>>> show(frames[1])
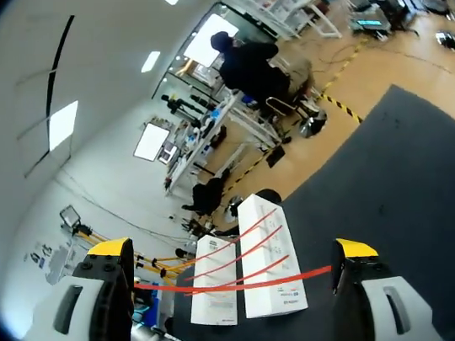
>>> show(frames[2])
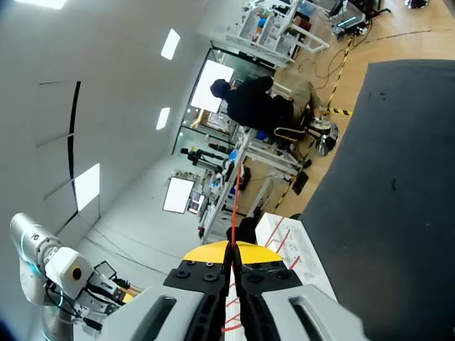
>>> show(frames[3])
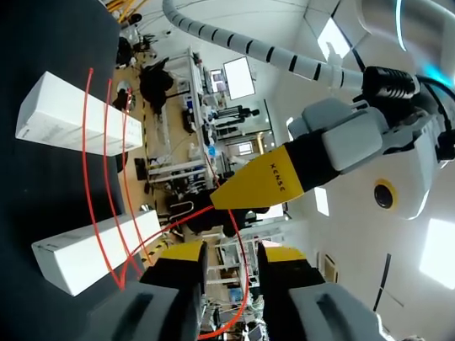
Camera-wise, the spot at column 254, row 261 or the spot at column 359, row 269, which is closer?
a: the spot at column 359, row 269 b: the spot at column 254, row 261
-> a
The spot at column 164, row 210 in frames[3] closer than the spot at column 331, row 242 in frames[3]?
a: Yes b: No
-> a
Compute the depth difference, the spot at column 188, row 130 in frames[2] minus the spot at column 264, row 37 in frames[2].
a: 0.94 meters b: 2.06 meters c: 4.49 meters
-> b
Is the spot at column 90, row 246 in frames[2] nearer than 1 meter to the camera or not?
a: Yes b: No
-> b
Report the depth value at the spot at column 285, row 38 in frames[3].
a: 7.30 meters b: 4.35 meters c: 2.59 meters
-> c
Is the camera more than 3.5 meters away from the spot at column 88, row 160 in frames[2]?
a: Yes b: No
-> b
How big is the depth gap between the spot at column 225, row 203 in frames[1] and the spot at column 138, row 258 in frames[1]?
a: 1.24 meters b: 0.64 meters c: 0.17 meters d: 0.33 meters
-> b
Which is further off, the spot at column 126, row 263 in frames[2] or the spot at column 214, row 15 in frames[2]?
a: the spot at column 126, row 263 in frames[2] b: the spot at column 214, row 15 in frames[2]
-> b
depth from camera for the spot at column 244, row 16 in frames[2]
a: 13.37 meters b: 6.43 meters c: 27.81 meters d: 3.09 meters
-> d
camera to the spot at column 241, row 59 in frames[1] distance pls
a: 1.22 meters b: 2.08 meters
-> a
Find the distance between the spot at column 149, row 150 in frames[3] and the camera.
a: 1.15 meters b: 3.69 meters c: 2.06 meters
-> c
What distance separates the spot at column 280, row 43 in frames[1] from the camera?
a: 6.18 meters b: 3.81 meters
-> b
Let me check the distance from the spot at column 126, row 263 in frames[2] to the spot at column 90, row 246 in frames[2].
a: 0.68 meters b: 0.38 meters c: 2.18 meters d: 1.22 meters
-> a
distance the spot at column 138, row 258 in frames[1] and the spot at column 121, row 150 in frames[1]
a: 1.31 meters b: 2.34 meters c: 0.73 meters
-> b
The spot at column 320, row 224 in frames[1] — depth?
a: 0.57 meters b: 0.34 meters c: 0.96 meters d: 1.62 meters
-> b
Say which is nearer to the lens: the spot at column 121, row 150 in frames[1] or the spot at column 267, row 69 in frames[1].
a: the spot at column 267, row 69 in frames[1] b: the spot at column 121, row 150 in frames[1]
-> a
